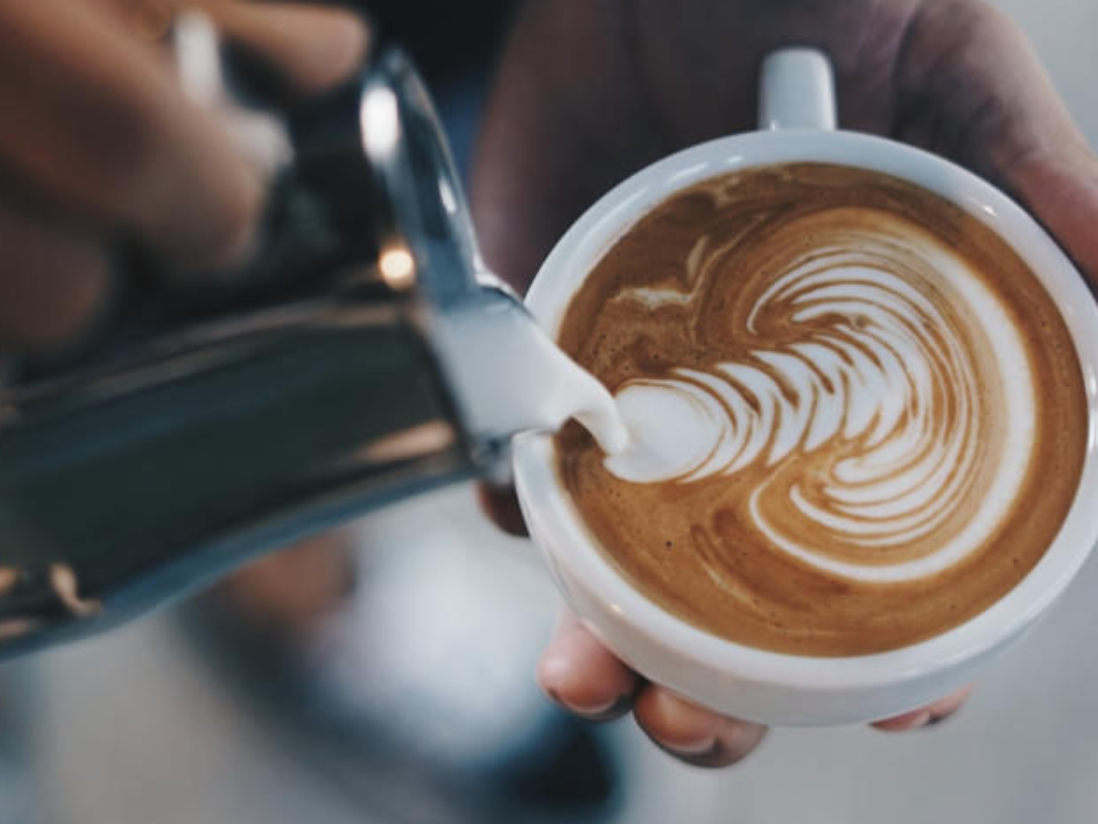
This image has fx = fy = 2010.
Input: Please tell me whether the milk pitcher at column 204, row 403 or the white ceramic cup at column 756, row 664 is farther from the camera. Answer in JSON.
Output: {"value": "white ceramic cup"}
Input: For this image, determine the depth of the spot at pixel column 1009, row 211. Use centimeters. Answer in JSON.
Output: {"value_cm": 41.7}
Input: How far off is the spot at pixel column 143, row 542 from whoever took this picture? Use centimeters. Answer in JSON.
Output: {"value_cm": 33.1}
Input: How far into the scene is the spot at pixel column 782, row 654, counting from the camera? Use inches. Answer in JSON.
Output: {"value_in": 15.1}
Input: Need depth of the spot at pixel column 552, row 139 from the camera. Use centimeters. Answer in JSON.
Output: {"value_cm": 50.5}
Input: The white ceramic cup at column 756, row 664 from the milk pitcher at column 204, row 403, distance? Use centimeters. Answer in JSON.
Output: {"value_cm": 12.7}
